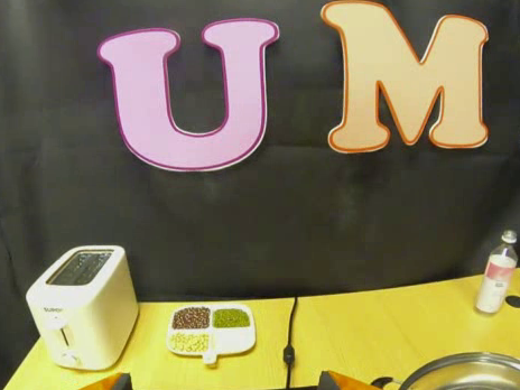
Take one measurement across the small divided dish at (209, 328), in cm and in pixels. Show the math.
Physical span ≈ 15.4 cm
Edge pixels: (167, 337), (254, 332)
Span in pixels = √((254 − 167)² + (337 − 332)²) = 87 px
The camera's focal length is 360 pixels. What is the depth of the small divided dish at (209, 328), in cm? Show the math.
Depth = focal length × physical span / span in pixels = 360 × 15.4 / 87 = 63.7 cm
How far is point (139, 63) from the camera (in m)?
0.548
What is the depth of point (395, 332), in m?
0.566
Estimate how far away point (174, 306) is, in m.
0.714
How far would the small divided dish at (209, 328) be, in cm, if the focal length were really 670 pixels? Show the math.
Depth = focal length × physical span / span in pixels = 670 × 15.4 / 87 = 118.6 cm
